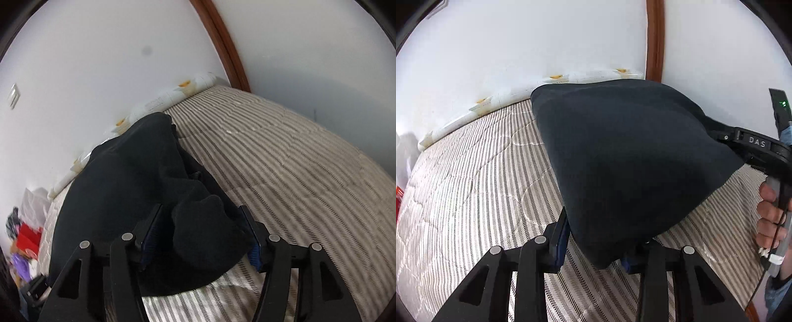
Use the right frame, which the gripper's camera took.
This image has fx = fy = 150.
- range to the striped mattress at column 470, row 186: 177 mm
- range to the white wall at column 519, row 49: 320 mm
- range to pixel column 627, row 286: 95 mm
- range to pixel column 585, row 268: 109 mm
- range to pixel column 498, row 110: 367 mm
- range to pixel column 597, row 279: 102 mm
